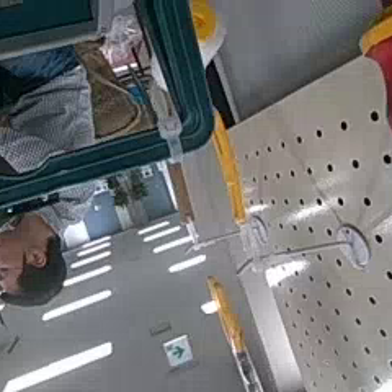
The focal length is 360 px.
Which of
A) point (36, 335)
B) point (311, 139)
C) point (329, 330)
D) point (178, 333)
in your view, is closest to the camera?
point (311, 139)

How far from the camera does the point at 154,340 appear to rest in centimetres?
316.3

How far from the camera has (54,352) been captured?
10.703 ft

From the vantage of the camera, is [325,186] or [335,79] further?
[325,186]

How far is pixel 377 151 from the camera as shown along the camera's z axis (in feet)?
0.808

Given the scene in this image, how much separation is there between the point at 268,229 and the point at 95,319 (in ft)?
11.597

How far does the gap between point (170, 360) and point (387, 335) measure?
9.679 ft

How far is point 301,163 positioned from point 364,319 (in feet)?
0.482

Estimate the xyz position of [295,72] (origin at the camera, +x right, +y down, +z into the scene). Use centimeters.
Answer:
(9.3, -11.8, 34.8)

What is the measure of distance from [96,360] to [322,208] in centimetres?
328.5

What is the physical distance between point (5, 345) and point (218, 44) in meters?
4.053

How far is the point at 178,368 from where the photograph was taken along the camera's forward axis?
9.371 feet

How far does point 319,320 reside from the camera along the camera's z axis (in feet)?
1.319

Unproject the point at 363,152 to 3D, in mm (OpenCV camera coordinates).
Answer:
(116, -30, 258)

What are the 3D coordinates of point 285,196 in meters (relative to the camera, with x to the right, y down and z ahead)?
(0.091, 0.001, 0.379)

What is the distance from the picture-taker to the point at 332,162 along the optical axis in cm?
29.2

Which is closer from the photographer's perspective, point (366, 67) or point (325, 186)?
point (366, 67)

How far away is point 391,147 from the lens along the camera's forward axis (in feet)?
0.772

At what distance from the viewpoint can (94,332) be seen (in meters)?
3.391

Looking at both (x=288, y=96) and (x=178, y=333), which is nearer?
(x=288, y=96)

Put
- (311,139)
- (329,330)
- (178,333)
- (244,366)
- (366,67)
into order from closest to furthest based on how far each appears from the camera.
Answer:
(366,67) → (311,139) → (329,330) → (244,366) → (178,333)

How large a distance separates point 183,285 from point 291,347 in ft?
10.892

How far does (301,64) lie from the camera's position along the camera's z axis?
33.6 centimetres
